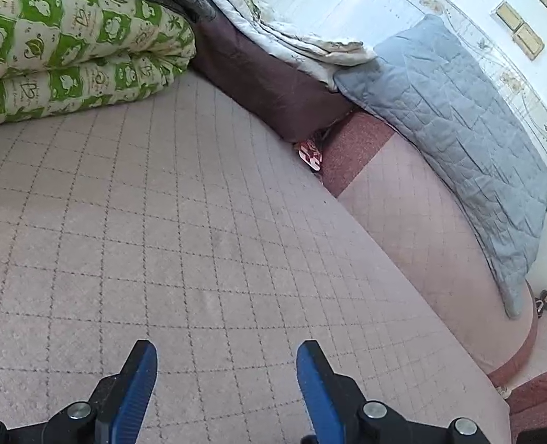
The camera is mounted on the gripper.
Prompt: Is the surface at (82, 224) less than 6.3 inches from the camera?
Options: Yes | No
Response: No

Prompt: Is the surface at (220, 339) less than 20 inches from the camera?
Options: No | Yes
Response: Yes

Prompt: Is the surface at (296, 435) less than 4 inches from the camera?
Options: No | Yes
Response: No

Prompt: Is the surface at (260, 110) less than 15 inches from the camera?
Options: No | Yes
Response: No

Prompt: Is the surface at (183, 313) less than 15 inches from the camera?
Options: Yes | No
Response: Yes

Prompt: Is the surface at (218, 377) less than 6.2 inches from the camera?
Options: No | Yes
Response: No

